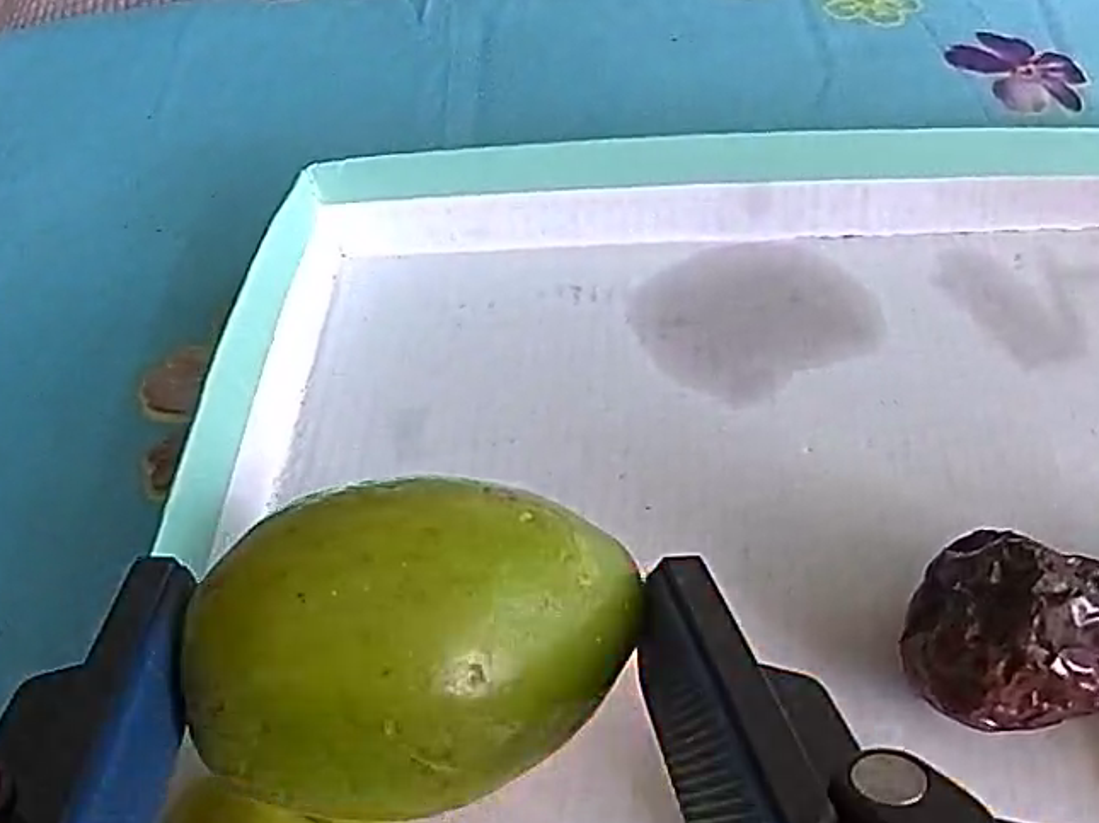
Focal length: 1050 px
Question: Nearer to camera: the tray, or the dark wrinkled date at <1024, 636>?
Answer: The dark wrinkled date.

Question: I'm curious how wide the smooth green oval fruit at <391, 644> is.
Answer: Around 49 mm.

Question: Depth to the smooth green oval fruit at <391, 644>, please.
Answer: Around 101 mm.

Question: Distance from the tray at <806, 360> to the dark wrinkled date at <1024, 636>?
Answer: Around 98 mm.

